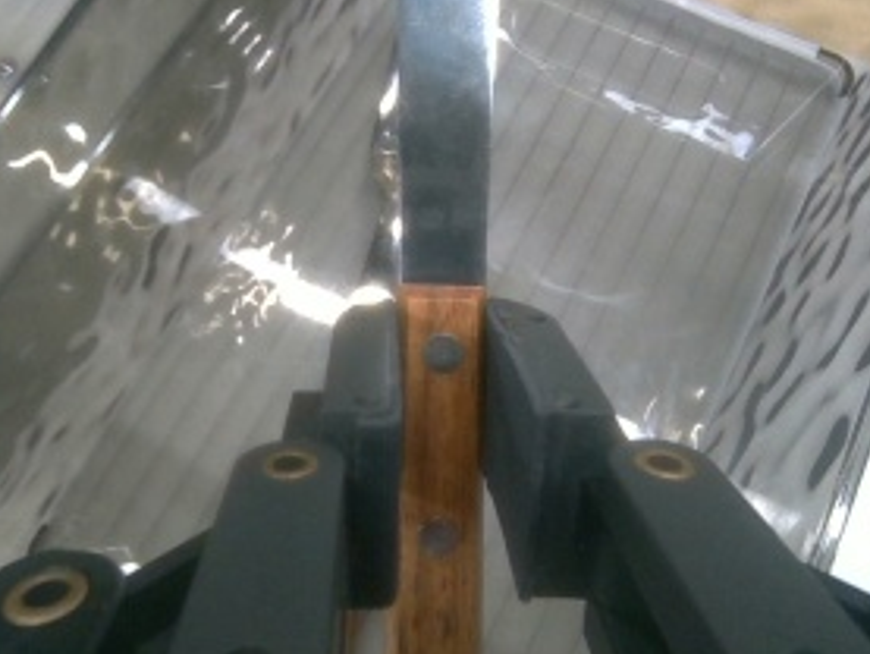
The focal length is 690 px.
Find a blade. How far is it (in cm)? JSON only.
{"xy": [431, 48], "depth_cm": 8.4}
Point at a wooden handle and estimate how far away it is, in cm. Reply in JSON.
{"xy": [438, 608], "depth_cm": 8.7}
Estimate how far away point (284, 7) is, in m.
0.18
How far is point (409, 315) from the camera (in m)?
0.09
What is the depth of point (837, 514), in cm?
11.5
